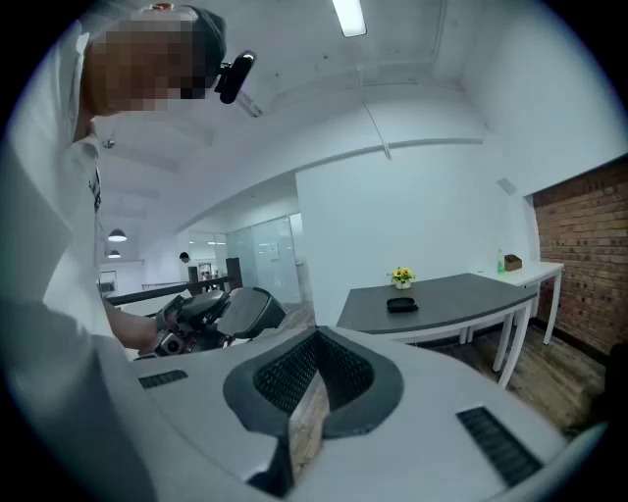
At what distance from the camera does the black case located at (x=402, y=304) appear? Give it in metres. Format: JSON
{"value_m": 0.765}
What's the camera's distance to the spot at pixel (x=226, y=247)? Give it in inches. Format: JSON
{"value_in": 164.7}
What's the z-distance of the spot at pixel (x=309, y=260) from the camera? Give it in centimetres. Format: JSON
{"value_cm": 150.1}
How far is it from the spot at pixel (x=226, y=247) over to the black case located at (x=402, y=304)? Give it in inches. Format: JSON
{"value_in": 188.1}
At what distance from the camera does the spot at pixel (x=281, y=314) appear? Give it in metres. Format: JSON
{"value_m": 0.147}
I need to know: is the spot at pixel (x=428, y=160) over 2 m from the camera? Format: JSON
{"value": false}
